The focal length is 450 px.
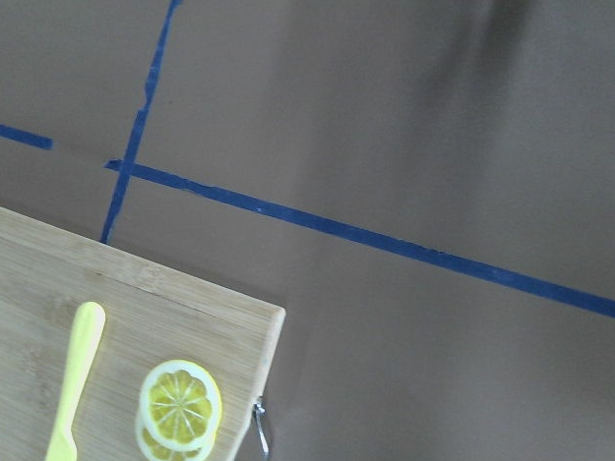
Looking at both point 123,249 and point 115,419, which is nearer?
point 115,419

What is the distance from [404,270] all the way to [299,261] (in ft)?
0.234

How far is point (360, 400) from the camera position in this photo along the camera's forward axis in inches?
11.85

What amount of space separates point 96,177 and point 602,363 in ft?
1.218

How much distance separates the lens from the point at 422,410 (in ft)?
0.959

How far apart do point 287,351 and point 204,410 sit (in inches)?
2.60

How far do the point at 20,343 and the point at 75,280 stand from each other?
0.227 ft

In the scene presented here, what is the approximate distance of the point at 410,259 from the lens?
0.299 meters

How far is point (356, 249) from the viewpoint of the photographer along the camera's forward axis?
307mm

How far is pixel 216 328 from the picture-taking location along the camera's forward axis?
30.7cm

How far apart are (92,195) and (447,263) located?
27.0cm

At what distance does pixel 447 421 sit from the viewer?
28.9 cm

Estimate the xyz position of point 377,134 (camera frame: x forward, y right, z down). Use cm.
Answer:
(30.8, 4.7, -6.5)

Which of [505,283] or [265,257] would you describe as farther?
[265,257]

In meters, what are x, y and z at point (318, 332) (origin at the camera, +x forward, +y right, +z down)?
(0.309, 0.007, 0.070)

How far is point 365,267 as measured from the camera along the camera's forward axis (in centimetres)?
30.5

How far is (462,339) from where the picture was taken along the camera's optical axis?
289 millimetres

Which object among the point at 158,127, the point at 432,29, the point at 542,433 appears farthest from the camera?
the point at 158,127

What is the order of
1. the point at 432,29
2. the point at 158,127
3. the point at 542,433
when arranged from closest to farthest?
the point at 542,433
the point at 432,29
the point at 158,127

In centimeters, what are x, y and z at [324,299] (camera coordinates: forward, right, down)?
(31.0, 1.1, 4.7)

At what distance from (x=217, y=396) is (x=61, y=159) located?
0.226 metres

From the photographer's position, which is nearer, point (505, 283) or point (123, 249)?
point (505, 283)

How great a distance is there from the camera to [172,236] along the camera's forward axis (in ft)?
1.106
